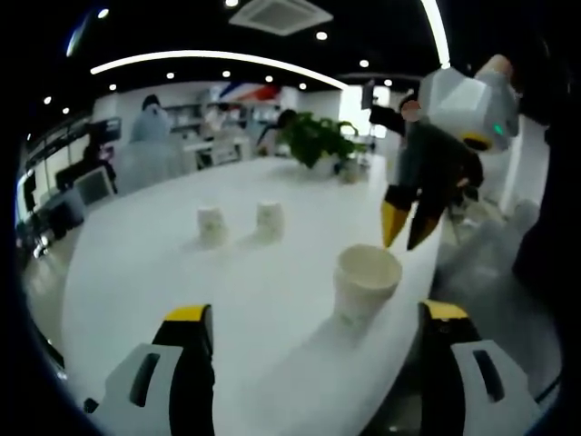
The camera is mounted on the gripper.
Between the surface at (x=465, y=264) and the surface at (x=231, y=153), the object deeper in the scene is the surface at (x=231, y=153).
From where the picture was taken, the surface at (x=190, y=117) is about 358.7 cm away.
The estimated depth of the surface at (x=320, y=277) from the camera is 32.1 cm.
Comparing how far the surface at (x=271, y=111) and the surface at (x=360, y=179) are from the camera, the nearer is the surface at (x=360, y=179).
Measured from the camera, the surface at (x=335, y=206) is 59.1 cm away.
The estimated distance from the surface at (x=360, y=179) to the surface at (x=335, y=206) is 34.6 cm.
